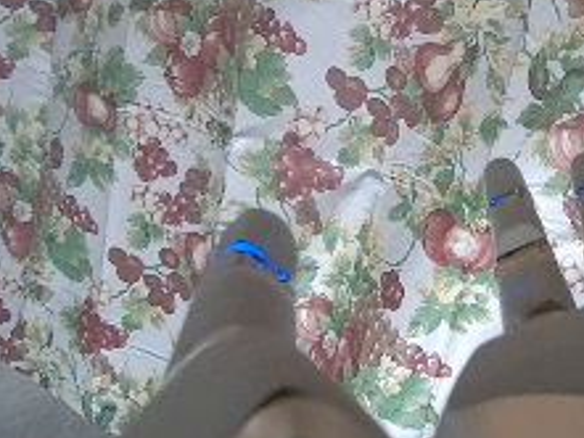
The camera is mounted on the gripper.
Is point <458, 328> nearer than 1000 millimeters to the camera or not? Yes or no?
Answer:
yes
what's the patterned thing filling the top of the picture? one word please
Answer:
cloth
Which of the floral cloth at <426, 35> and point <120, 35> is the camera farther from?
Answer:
point <120, 35>
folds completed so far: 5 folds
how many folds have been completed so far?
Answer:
5 folds
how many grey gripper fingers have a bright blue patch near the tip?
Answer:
there are two with a bright blue patch.
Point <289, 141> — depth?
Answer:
roughly 771 millimeters
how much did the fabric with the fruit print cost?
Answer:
i can't tell the price from a photo.
